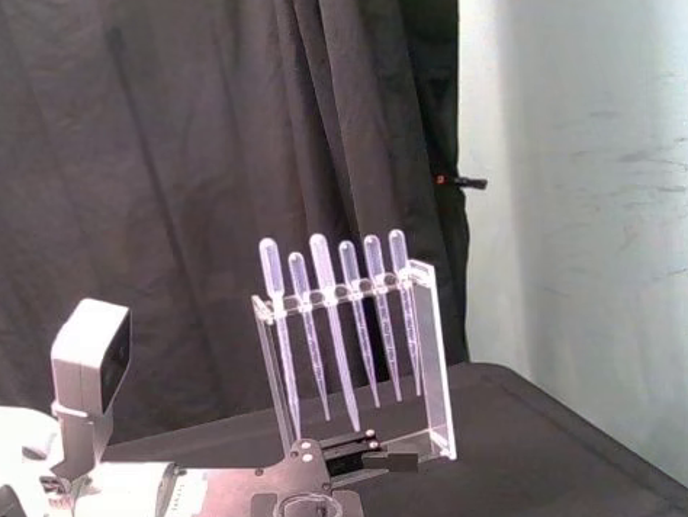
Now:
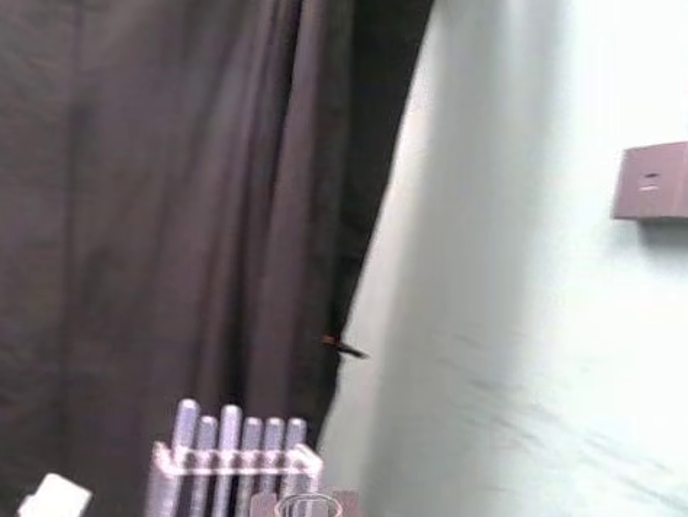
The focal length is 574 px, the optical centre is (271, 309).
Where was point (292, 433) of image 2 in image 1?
[395, 248]
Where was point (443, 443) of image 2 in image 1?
[604, 244]
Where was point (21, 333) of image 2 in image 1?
[139, 270]
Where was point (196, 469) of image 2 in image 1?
[298, 308]
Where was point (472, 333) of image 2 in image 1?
[605, 102]
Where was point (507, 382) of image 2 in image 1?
[664, 140]
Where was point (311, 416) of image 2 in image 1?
[436, 253]
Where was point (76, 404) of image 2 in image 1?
[210, 321]
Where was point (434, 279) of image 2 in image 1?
[544, 63]
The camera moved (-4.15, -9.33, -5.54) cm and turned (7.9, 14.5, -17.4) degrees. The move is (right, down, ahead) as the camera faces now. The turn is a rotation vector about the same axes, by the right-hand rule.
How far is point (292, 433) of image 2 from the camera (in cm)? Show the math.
Same point in image 1: (395, 248)
Lens distortion: small
Corrected for the turn = (395, 248) rotated by (-7.9, -14.5, 17.4) degrees = (250, 344)
Shift in y = 344 - 433 = -89 px
Pixels from centre = 344 - 309 = 35 px
Depth = (focal length × move down - pixels from centre × move ahead) / shift = (574 × (-9.33) - 35 × (-5.54)) / (-89) = (-5355.42 - (-193.9)) / (-89) = -5161.52 / (-89) = 58.0 cm
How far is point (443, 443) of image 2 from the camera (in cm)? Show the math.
Same point in image 1: (604, 244)
Lens distortion: small
Corrected for the turn = (604, 244) rotated by (-7.9, -14.5, 17.4) degrees = (427, 397)
Shift in y = 397 - 443 = -46 px
Pixels from centre = 397 - 309 = 88 px
Depth = (focal length × move down - pixels from centre × move ahead) / shift = (574 × (-9.33) - 88 × (-5.54)) / (-46) = (-5355.42 - (-487.52)) / (-46) = -4867.9 / (-46) = 105.8 cm
